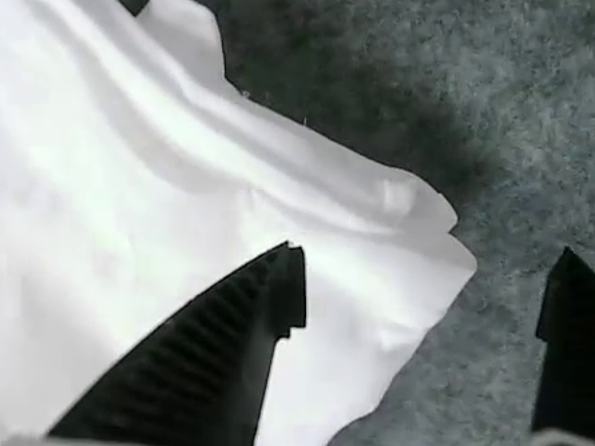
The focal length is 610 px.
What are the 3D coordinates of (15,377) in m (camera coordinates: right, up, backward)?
(-0.104, -0.056, -0.238)

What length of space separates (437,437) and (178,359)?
12.9 centimetres

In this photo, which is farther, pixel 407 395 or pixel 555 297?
pixel 407 395

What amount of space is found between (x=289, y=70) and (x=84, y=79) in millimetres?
59

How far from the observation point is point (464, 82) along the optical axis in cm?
16.2

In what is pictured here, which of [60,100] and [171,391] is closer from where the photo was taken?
[171,391]

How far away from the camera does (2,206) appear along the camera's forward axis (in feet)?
0.703

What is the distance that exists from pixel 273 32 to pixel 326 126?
0.101ft

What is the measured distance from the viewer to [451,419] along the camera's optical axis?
19.8 centimetres

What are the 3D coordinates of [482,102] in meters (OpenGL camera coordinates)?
(0.051, 0.033, -0.163)

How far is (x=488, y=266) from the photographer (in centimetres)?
17.8

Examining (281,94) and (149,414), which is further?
(281,94)

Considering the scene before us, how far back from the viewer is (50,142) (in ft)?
0.641

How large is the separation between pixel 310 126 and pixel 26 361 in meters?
0.141

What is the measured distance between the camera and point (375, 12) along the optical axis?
163 mm

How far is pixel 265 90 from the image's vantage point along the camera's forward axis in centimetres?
17.8

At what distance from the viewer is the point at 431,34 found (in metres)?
0.160

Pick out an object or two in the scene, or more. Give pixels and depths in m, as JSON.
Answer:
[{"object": "shirt", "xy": [147, 230], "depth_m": 0.195}]
